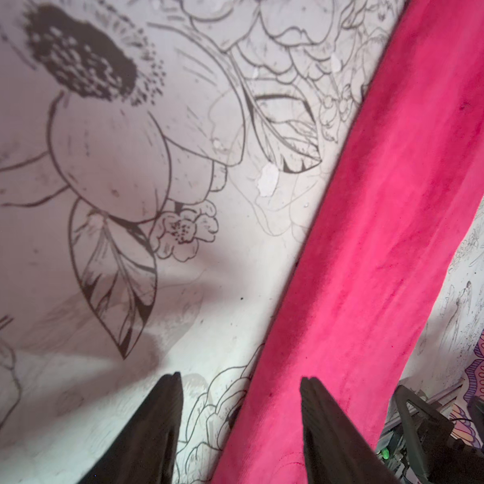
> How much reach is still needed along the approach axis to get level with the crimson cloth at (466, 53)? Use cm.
approximately 10.7 centimeters
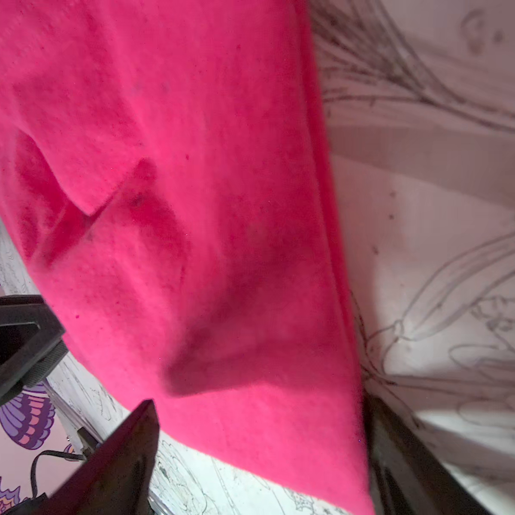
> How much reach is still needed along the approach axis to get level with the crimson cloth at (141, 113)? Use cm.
approximately 3.0 centimeters
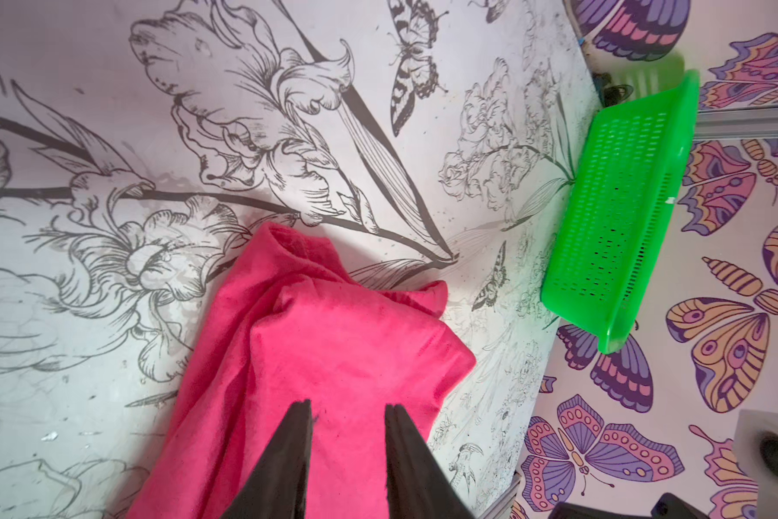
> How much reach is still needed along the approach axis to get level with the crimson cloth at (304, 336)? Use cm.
approximately 5.3 centimeters
